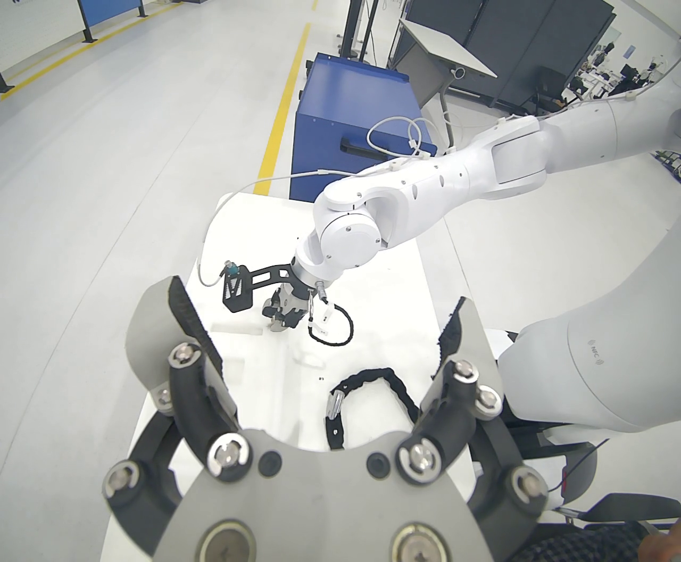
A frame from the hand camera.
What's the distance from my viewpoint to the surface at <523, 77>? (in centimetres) From the lens, the surface at <523, 77> is about 338.4 cm away.
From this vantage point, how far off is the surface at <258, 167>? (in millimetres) Seen from the camera, the surface at <258, 167> lies at a depth of 1815 mm.
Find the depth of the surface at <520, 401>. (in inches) The distance from the camera to the surface at <520, 401> is 19.3 in.
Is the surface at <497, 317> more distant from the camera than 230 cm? Nope.
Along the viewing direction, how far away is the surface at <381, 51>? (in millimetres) The z-distance from the camera to the surface at <381, 51> is 3515 mm.
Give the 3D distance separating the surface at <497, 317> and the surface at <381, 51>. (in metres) Going straight from the surface at <497, 317> to the surface at <381, 51> covers 4.117 m.
